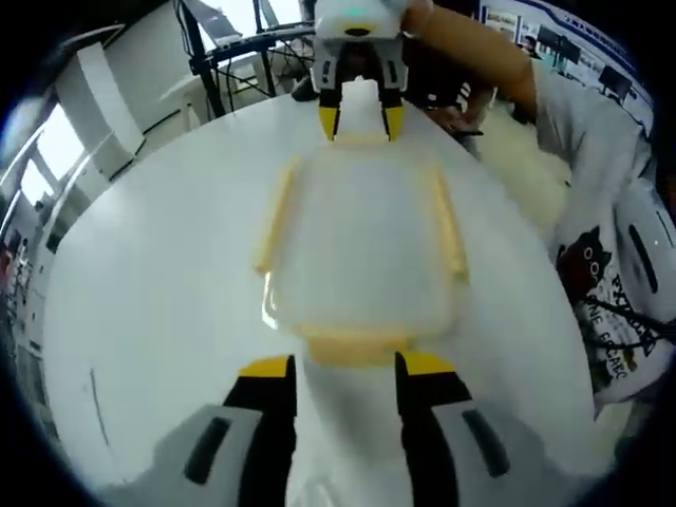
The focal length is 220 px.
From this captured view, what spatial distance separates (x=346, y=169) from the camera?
0.708ft

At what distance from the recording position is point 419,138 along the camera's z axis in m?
0.24

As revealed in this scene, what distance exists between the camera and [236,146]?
0.27 m

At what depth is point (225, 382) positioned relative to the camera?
0.407 feet

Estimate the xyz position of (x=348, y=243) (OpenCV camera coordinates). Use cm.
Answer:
(0.4, -0.7, 17.3)

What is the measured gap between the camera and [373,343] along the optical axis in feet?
0.44

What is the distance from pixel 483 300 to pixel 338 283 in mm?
111

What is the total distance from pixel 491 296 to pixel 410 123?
0.24 m

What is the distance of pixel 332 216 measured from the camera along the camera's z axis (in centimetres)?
18.7

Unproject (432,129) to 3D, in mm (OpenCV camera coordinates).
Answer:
(122, -168, 253)

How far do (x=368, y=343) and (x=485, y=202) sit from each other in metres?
0.17

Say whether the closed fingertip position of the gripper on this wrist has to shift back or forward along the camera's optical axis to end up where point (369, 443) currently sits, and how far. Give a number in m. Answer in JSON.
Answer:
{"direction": "back", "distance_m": 0.023}

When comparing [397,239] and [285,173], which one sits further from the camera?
[285,173]

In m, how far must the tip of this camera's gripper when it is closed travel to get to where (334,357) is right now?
0.02

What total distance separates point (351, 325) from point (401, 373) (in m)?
0.06

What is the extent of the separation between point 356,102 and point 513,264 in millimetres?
320

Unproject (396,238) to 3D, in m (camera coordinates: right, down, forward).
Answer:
(0.042, -0.011, 0.173)

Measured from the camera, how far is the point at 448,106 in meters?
0.65

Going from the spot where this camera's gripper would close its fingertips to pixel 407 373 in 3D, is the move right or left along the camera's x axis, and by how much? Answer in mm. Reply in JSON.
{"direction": "right", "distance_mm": 31}

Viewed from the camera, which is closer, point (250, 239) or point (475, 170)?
point (250, 239)

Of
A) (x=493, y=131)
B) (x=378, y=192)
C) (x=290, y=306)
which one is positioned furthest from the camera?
(x=493, y=131)

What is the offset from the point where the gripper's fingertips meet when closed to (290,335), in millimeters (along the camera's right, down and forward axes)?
(-33, 6, 17)

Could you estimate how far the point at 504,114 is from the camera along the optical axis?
1.68 metres

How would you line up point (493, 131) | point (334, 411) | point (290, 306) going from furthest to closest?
point (493, 131) → point (290, 306) → point (334, 411)

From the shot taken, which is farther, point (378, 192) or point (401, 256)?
point (378, 192)

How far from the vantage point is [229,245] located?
181mm

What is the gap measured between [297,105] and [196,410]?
42.9 centimetres
